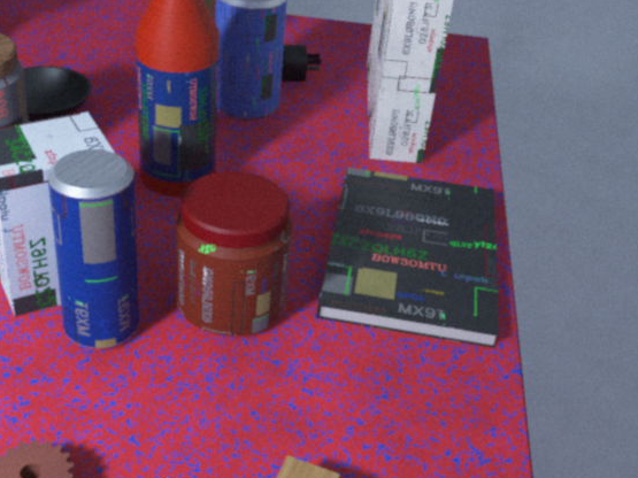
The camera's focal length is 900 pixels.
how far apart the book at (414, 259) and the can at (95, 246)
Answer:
I'd say 262 mm.
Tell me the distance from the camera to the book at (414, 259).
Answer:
The camera is 709 mm from the book at (414, 259).
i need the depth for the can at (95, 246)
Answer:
Somewhere near 557 mm.
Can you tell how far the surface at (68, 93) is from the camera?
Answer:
It's roughly 880 mm from the lens.
